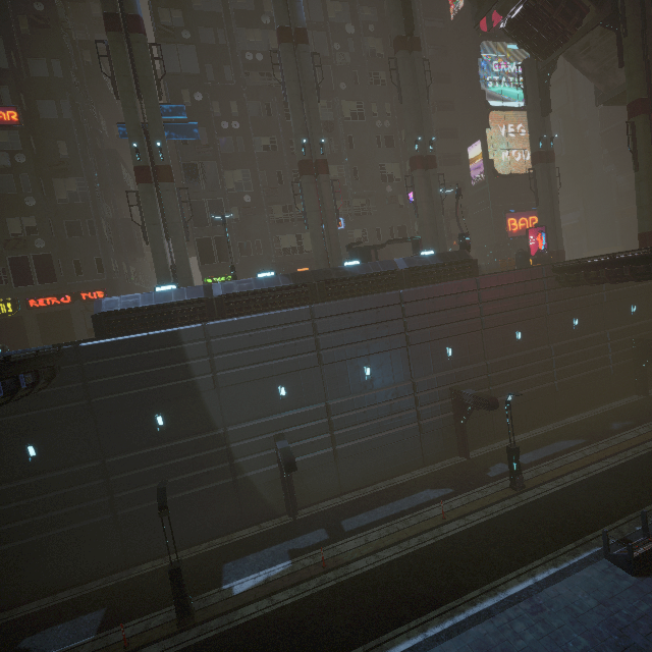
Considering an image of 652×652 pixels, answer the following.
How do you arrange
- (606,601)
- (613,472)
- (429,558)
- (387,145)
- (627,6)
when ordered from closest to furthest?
(606,601) → (429,558) → (613,472) → (627,6) → (387,145)

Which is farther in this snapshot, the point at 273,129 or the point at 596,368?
the point at 273,129

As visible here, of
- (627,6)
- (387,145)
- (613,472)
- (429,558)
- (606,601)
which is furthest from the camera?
(387,145)

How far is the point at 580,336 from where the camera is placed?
26.1 m

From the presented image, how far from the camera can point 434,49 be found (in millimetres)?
36688

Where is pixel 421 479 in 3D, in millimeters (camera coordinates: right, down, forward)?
(6022, 9693, 20609)

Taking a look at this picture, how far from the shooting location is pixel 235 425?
18.5 metres

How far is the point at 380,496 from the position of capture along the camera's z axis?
64.1 feet

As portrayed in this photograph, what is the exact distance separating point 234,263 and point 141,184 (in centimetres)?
865

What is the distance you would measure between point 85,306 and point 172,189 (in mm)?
12674

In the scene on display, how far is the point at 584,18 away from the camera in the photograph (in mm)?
24266

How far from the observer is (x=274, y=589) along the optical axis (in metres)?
14.3

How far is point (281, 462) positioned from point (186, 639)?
23.9ft

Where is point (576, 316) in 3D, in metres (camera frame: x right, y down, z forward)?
(19.65, -0.76, 25.61)

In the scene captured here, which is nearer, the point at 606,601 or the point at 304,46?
the point at 606,601

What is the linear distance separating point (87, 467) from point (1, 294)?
56.8 feet

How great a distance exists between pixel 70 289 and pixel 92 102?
18.5m

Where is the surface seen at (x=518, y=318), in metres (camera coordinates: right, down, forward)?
(13.96, -0.56, 23.70)

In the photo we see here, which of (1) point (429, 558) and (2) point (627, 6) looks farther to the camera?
(2) point (627, 6)

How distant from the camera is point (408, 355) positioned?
70.8ft

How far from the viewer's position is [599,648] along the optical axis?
1021cm

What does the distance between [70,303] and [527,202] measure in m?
45.6

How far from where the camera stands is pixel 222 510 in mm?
18375
